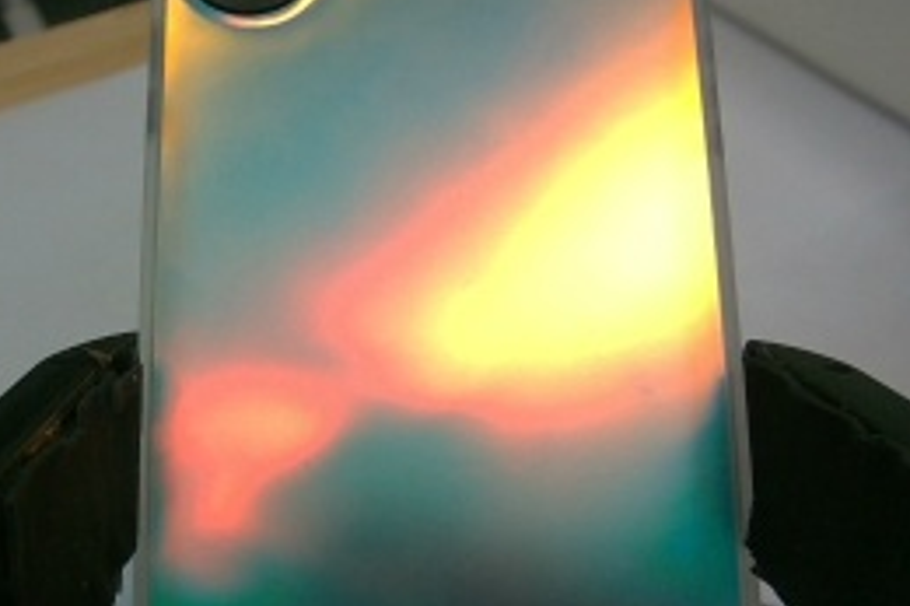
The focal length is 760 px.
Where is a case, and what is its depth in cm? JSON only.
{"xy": [439, 359], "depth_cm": 8.2}
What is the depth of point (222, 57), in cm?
8.5
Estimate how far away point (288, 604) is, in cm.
8.1
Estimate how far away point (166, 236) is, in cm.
8.3
